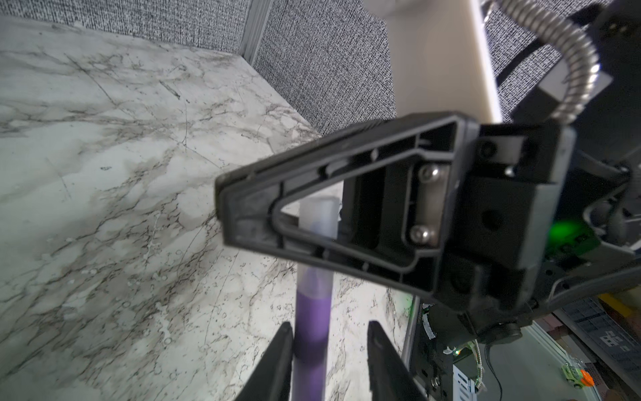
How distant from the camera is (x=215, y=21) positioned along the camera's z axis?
56.6 cm

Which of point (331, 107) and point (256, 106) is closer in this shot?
point (256, 106)

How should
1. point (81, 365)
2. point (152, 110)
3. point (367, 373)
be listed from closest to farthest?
point (81, 365) < point (367, 373) < point (152, 110)

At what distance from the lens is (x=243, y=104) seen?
0.49 meters

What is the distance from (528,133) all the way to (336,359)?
10.95 inches

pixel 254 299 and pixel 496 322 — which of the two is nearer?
pixel 254 299

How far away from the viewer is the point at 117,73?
34.8 centimetres

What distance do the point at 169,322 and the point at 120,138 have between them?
23.2cm

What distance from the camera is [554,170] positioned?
0.225 ft

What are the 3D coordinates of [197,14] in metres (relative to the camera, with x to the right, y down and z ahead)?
(-0.307, -0.418, 0.526)

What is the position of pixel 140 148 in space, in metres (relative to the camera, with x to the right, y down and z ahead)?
(-0.245, -0.068, 0.292)

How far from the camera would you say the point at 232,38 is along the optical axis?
0.63 meters

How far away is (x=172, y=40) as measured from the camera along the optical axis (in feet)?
1.69

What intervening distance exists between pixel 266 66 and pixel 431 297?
0.77 m

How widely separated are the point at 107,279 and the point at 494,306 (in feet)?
0.93

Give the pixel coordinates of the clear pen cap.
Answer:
(316,216)

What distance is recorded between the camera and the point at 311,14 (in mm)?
578

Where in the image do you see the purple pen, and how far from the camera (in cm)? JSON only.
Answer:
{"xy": [310, 327], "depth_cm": 8.4}

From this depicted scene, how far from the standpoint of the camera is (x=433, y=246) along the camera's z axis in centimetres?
8.1
